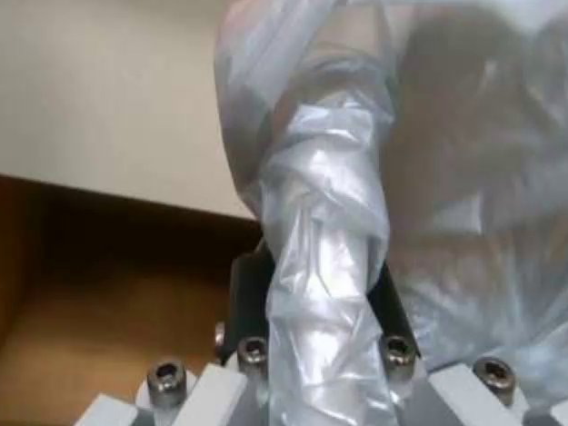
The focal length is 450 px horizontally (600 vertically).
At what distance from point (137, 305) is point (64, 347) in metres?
0.096

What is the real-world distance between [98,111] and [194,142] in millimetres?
65

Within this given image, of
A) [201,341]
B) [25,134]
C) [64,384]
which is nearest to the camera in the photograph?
[25,134]

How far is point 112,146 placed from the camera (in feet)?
0.987

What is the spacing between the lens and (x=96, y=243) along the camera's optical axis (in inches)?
23.65

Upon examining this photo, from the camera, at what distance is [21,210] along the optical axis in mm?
472

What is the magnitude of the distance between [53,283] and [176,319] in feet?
0.513

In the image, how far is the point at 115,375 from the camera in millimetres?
473

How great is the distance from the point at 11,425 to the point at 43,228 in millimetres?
199

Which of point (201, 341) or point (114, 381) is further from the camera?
point (201, 341)

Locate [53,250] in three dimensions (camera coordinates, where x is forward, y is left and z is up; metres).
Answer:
(0.569, 0.307, -0.037)

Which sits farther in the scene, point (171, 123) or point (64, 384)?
point (64, 384)

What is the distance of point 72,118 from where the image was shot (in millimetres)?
289

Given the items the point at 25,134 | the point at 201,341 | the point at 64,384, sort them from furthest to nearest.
the point at 201,341, the point at 64,384, the point at 25,134

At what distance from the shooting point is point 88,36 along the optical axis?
0.884 ft

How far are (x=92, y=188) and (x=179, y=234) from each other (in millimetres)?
348

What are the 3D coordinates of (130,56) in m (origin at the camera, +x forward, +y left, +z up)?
(0.277, 0.097, 0.074)

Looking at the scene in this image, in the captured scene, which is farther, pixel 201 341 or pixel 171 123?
pixel 201 341

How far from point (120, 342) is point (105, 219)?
187 mm

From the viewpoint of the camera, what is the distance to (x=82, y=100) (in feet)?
0.937

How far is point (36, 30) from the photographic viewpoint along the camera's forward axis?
265 millimetres

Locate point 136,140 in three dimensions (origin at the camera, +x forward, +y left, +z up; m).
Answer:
(0.301, 0.102, 0.038)

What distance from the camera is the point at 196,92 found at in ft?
0.956
